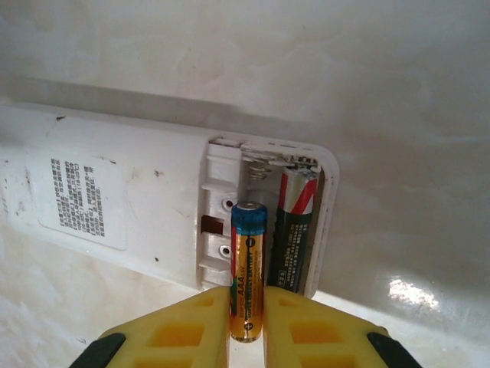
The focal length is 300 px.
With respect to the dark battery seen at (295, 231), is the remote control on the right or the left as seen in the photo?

left

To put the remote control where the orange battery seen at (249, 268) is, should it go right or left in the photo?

right

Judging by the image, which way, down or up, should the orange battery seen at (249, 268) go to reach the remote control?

up

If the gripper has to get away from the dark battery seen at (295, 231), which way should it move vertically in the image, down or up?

down

